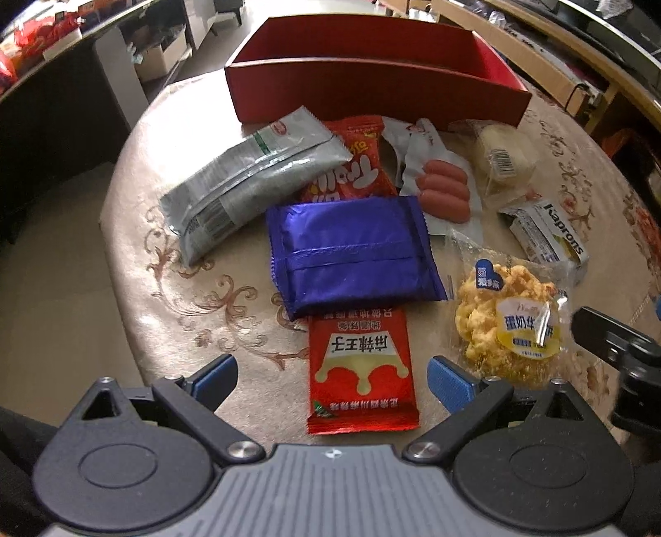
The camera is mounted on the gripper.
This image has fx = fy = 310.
[request] If the items were numbered upward starting from the bottom of the picture, which of the purple packet at column 350, row 254 or the red sachet at column 361, row 375 gets the smaller number?
[reply] the red sachet
[request] Sliding a ruler held flat across the picture from its top edge downward, which of the red sachet at column 361, row 375 or the purple packet at column 350, row 254 does the ruler reach first?
[reply] the purple packet
